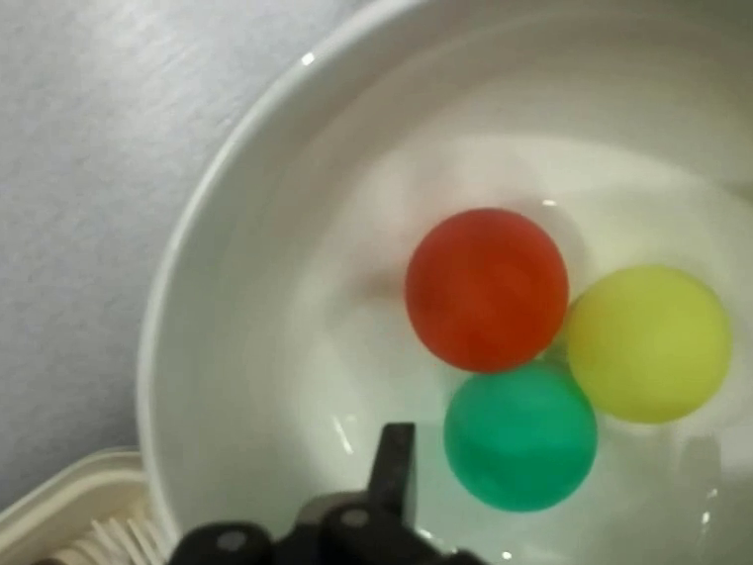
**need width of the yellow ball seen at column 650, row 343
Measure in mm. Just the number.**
42

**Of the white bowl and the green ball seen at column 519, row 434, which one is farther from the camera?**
green ball

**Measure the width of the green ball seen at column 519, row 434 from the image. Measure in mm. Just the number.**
41

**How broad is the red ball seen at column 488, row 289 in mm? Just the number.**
42

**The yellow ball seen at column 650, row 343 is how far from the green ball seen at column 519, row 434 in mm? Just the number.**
40

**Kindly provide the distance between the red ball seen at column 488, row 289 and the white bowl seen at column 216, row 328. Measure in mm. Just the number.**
64

